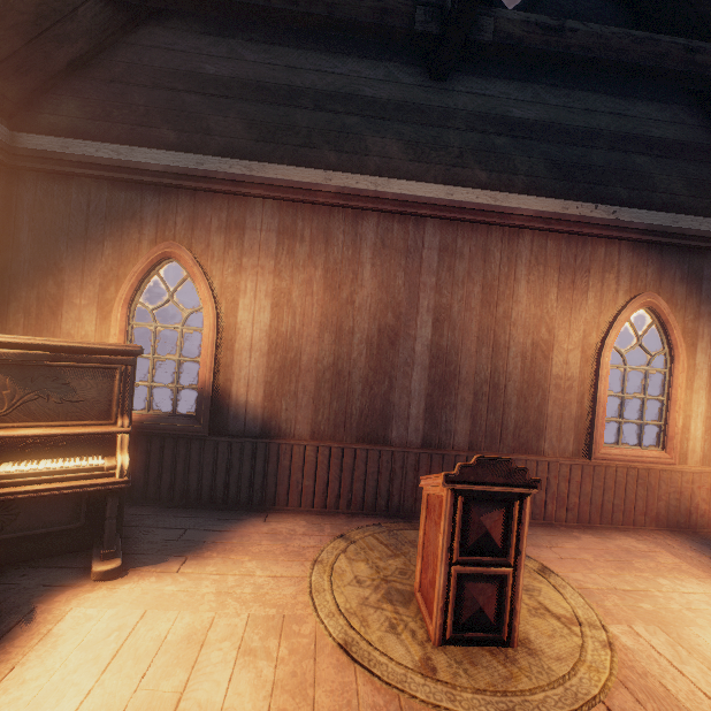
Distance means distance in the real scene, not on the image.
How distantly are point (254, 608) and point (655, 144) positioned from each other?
7.00 meters

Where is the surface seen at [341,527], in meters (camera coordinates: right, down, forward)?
(-0.17, 1.95, 4.16)

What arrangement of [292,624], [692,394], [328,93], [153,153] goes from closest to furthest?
[292,624] < [153,153] < [328,93] < [692,394]

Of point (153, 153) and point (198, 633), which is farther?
point (153, 153)

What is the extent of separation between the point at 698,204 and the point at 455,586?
5861mm

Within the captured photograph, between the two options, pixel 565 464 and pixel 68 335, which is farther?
pixel 565 464

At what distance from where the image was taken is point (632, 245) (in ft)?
15.9

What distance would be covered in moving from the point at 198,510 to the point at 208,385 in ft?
4.75

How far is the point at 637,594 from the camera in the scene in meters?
3.38

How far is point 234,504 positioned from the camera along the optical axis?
4409 mm

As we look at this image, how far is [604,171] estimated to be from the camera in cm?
486

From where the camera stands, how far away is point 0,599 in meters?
2.60

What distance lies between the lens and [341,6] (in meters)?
4.00

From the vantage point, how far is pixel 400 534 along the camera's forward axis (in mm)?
4090

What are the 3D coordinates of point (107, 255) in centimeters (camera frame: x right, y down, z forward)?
(-292, -117, 431)

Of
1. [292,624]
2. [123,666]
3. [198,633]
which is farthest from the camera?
[292,624]

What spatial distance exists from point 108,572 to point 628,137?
747cm

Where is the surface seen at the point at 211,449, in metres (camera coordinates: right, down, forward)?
(-1.73, 1.12, 4.39)

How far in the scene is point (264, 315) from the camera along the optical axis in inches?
176

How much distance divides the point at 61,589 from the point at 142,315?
17.3 feet

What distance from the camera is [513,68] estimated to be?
4.75 m

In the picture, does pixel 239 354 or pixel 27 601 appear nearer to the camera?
pixel 27 601

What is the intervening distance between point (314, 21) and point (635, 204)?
4552 mm
